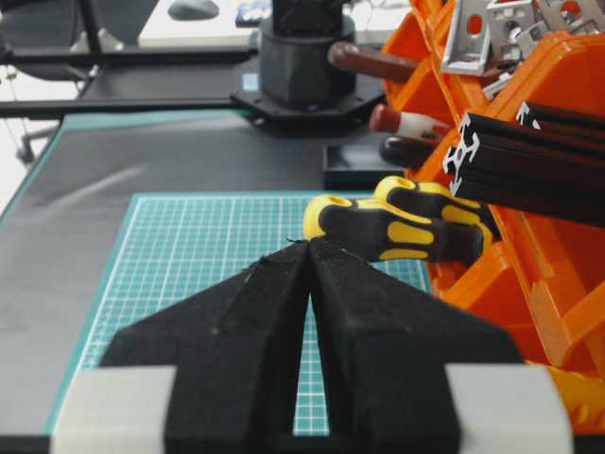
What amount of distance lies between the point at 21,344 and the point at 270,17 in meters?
0.45

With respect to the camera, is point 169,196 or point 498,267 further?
point 169,196

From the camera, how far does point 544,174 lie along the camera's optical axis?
22.7cm

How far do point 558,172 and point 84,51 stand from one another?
846 millimetres

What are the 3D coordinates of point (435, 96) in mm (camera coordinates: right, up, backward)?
(102, 104, -458)

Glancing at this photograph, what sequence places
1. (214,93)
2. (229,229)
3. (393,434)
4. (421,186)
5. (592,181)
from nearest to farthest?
1. (393,434)
2. (592,181)
3. (421,186)
4. (229,229)
5. (214,93)

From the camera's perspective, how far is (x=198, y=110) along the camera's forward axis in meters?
0.77

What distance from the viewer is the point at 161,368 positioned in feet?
0.19

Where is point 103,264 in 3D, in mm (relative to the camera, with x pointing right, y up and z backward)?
(-176, -26, -554)

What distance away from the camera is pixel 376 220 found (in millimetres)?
306

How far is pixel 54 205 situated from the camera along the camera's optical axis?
631 mm

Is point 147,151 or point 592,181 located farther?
point 147,151

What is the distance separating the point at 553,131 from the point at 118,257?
16.62 inches

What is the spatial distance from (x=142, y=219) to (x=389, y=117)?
0.947 ft

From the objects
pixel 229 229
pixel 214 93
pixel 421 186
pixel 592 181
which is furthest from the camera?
pixel 214 93

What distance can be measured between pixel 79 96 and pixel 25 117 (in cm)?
7.5

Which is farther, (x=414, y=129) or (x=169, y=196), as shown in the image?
(x=169, y=196)

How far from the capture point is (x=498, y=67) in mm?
364

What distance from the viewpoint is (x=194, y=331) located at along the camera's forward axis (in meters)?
0.07

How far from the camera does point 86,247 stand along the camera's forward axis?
0.58 meters

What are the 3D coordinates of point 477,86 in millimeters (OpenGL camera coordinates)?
(107, 89, -366)

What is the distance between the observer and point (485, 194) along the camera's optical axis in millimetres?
232

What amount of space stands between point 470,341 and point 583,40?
0.779ft
